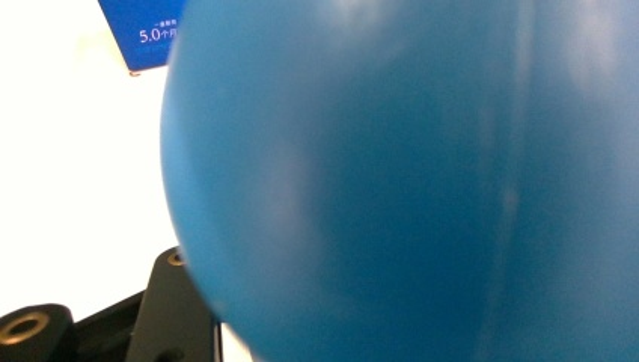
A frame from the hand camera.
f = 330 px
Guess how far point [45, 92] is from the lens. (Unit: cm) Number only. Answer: 28.0
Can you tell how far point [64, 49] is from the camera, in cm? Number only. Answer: 32.4
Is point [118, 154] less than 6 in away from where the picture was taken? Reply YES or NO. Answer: NO
